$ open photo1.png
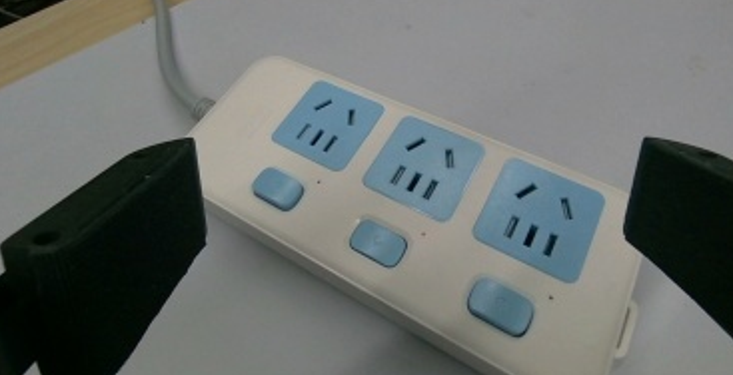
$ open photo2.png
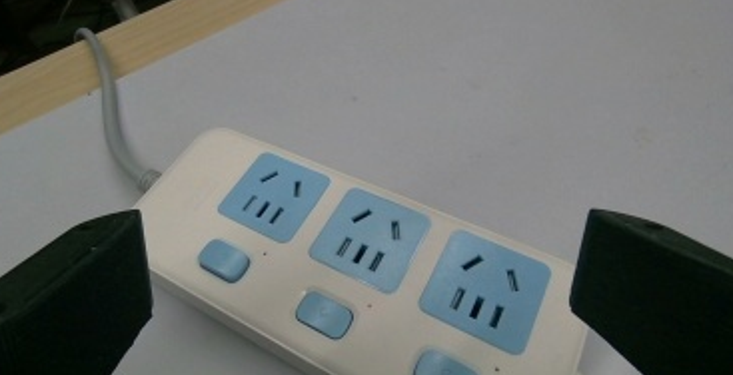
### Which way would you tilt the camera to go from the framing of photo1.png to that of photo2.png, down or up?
Up.

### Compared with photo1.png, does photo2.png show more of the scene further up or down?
Up.

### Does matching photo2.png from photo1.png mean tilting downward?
No.

